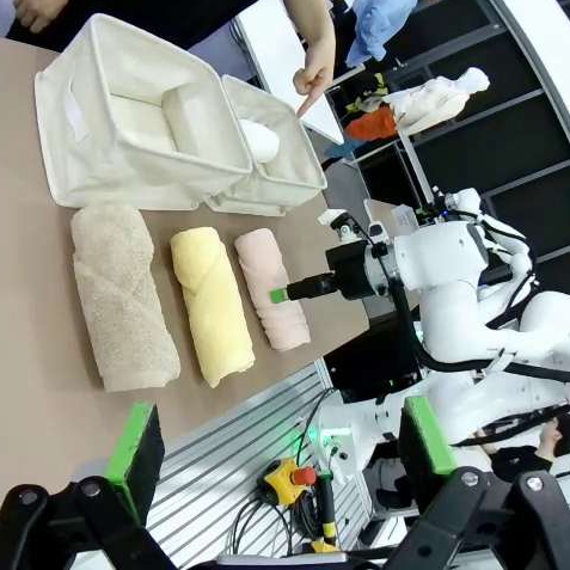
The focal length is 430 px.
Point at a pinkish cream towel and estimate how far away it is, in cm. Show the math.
Pixel: (282, 319)
Edge pixels: (250, 233), (293, 348)
Size in the image = sqrt((293 - 250)^2 + (348 - 233)^2) = 123 px
Real size ≈ 21.5 cm
Depth = focal length * real size / size in the image = 430 * 21.5 / 123 = 75.2 cm
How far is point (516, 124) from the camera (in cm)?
375.0
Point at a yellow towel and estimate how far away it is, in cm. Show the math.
Pixel: (200, 259)
Edge pixels: (193, 230), (230, 372)
Size in the image = sqrt((230 - 193)^2 + (372 - 230)^2) = 147 px
Real size ≈ 20.2 cm
Depth = focal length * real size / size in the image = 430 * 20.2 / 147 = 59.1 cm
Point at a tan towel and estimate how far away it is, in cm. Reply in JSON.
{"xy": [134, 348], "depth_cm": 42.2}
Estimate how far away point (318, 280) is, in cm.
68.3
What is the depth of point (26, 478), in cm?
34.1
